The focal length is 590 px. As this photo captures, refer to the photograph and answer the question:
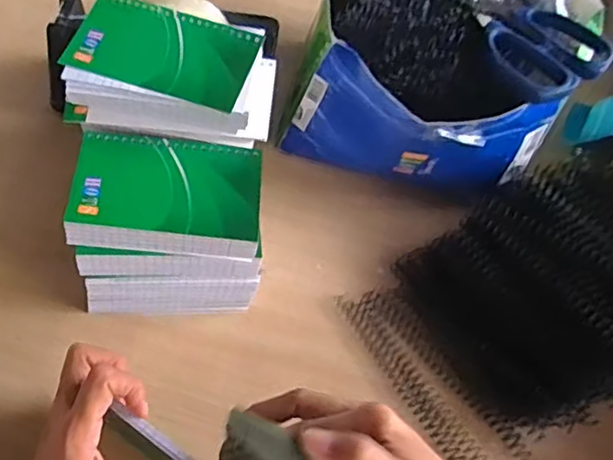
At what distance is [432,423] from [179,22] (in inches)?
13.92

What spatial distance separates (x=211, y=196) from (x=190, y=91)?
0.243 ft

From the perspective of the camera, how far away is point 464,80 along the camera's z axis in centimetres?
48.5

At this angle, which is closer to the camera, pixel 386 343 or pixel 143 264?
pixel 143 264

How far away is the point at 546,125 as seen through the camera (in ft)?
1.738

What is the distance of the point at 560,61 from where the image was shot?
488mm

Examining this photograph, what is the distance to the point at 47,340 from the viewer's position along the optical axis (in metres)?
0.437

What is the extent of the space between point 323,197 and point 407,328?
0.147m

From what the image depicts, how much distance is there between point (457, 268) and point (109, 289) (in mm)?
278

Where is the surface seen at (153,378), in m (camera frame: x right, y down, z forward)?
(-0.120, 0.115, 0.437)

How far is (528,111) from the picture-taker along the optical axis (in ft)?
1.594

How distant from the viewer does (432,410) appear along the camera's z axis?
18.64 inches

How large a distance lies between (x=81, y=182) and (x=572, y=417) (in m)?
0.394

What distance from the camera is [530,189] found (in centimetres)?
51.3

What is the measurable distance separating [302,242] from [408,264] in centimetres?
9.1

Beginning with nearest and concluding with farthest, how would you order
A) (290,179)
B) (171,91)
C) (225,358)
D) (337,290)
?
(171,91)
(225,358)
(337,290)
(290,179)

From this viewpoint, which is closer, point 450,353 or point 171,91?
point 171,91

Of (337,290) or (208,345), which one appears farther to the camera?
(337,290)

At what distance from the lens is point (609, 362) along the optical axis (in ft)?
1.565

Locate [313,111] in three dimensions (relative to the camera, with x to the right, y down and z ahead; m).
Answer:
(0.000, -0.101, 0.535)

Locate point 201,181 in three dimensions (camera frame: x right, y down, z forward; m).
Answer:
(-0.076, -0.033, 0.411)

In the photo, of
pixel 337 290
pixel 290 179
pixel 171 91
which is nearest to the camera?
pixel 171 91

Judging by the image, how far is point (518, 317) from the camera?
493mm
